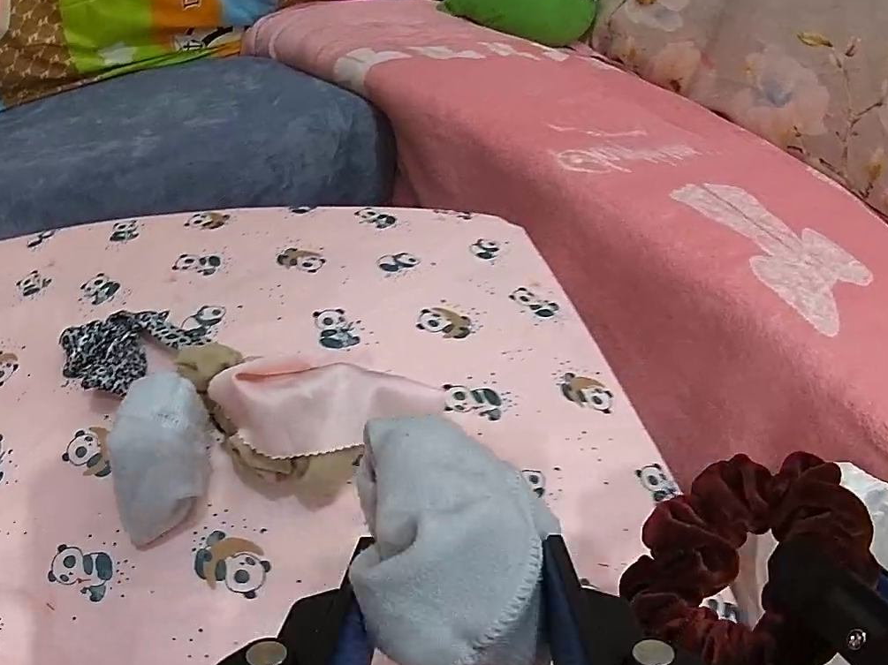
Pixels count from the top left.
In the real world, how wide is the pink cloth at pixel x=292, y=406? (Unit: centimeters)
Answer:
Approximately 4.0 centimeters.
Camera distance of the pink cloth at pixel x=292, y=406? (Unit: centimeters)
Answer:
Roughly 21.8 centimeters from the viewpoint.
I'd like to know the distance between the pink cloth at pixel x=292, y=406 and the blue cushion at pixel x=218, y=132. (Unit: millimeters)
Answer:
Just about 510 millimeters.
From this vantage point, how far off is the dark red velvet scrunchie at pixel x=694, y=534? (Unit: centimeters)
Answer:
The depth is 15.0 centimeters.
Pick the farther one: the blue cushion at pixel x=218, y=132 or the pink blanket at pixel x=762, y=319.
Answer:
That would be the blue cushion.
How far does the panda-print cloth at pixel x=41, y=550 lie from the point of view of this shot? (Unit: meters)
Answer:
I'd estimate 0.192 meters.
